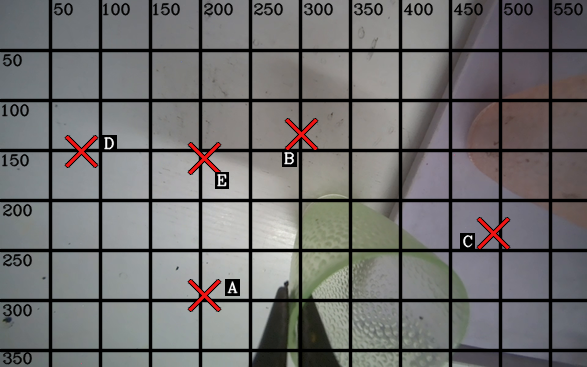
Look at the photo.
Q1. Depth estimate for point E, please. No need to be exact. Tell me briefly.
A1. Roughly 135 mm from the viewpoint.

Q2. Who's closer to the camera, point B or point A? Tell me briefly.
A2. Looks like point B.

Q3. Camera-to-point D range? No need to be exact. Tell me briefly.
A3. 130 mm, roughly.

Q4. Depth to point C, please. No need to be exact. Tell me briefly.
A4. Roughly 162 mm.

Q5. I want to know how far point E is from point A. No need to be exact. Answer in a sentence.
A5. I'd say 106 mm.

